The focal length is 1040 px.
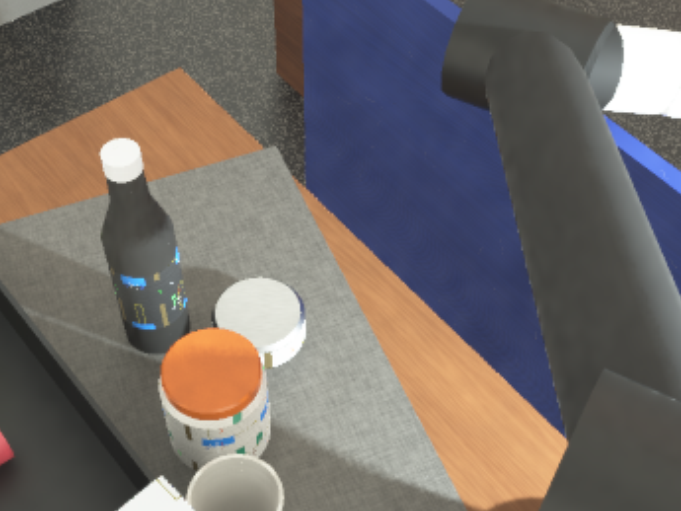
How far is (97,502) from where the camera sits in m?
0.852

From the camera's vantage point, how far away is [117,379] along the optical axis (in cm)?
93.0

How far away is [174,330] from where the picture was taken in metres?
0.931

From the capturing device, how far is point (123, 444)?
0.805 m

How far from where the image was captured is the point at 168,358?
82.2 centimetres

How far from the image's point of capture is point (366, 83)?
4.096 feet

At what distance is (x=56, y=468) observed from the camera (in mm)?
870

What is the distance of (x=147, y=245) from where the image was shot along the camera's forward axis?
32.90 inches

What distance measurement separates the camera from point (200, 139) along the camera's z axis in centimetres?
112.1

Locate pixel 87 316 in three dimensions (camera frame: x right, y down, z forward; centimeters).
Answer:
(-23.7, 5.7, 97.2)
